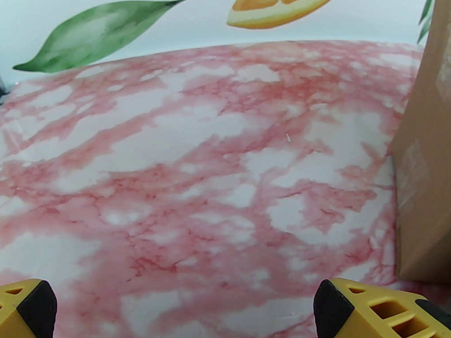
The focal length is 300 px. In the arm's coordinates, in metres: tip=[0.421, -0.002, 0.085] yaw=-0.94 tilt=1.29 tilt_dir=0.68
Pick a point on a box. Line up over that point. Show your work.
Box: at (434, 147)
Spot straight below the gripper: (190, 335)
Offset right in the image: about 0.161 m
Offset up in the image: about 0.057 m
Image right, in the arm's axes = (cos(yaw), sin(yaw)) = (cos(-0.94), sin(-0.94)) = (0.590, -0.808)
Image up, in the arm's axes = (-sin(yaw), cos(yaw)) = (0.808, 0.590)
Move = offset right * image right + offset up * image up = 0.161 * (0.590, -0.808) + 0.057 * (0.808, 0.590) = (0.141, -0.096) m
Goal = tip + move = (0.421, -0.002) + (0.141, -0.096) = (0.562, -0.098) m
Length of the move = sqrt(0.141^2 + (-0.096)^2) = 0.171 m
Lined up before the move (within 0.02 m)? 0.171 >= 0.02, so no
